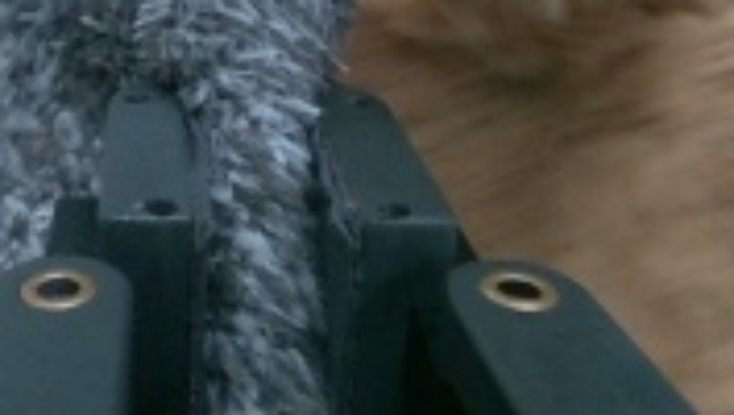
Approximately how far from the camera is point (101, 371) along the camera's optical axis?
6.5 centimetres

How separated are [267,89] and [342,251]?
0.025 metres

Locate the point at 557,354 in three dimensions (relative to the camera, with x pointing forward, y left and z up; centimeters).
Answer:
(7.1, -1.4, -1.1)

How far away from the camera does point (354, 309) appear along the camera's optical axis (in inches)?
3.29

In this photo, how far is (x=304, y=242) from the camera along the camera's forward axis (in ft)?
0.311

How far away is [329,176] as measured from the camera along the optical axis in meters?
0.093

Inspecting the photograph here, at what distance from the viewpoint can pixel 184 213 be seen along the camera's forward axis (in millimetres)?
82

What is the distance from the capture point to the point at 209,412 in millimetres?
87

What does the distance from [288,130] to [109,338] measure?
0.127ft

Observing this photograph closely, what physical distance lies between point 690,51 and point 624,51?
13 mm

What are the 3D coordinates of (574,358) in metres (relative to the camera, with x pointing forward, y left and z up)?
(0.071, -0.015, -0.011)

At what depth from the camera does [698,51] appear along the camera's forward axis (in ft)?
0.554

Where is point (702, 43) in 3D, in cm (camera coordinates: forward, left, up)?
(16.9, -5.6, 2.9)

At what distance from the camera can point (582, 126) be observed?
16.4cm

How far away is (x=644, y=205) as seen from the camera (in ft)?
0.547

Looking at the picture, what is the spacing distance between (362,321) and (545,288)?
0.052 feet

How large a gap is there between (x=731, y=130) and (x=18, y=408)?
141mm
